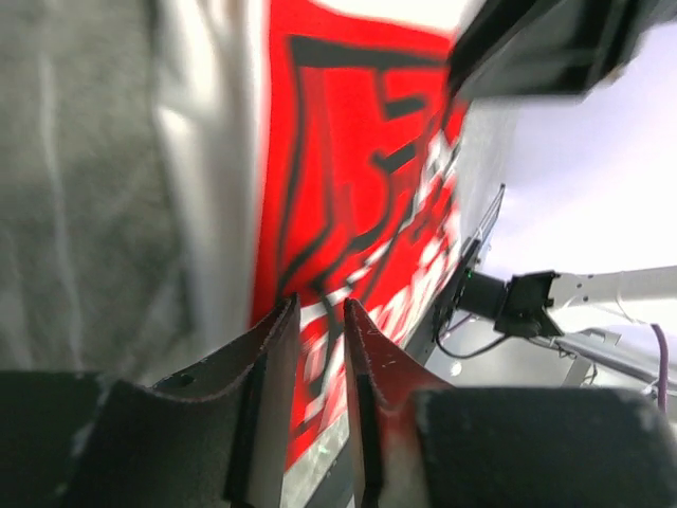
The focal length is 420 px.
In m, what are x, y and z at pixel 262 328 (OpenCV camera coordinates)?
(-0.019, 0.019, 0.109)

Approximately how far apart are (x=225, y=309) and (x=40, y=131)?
0.083 metres

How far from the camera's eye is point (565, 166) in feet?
2.361

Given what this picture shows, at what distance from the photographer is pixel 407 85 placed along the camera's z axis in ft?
0.700

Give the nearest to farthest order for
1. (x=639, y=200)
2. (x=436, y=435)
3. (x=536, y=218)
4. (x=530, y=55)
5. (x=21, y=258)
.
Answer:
(x=436, y=435) → (x=21, y=258) → (x=530, y=55) → (x=639, y=200) → (x=536, y=218)

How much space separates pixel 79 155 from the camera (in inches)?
3.62

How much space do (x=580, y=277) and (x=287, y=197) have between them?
475 mm

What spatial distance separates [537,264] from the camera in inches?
33.23

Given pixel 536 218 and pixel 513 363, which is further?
pixel 513 363

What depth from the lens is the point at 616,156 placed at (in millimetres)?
670

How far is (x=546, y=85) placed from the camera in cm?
24.4

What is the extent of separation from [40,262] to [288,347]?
0.065m

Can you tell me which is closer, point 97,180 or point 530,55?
point 97,180

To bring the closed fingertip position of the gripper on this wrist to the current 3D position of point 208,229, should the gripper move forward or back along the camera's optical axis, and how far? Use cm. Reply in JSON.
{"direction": "back", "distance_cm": 2.0}

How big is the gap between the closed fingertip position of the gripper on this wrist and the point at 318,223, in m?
0.041

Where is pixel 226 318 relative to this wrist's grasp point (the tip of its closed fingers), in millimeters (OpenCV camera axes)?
(-35, 5, 4)

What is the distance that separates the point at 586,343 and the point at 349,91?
86.7 cm

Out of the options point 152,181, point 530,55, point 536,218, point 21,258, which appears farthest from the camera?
point 536,218

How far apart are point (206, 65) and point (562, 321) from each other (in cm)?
53.3

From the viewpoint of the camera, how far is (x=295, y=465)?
0.279m

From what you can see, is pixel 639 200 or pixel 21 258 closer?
pixel 21 258

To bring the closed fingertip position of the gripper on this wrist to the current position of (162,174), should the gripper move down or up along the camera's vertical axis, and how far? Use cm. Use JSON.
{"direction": "up", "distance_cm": 4.0}

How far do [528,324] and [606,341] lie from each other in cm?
40.0

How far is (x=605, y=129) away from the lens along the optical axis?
659mm

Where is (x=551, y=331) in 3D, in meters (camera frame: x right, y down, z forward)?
(0.280, 0.098, 0.536)

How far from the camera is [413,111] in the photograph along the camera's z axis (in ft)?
0.750

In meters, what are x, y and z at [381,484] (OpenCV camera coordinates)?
(0.006, 0.031, 0.056)
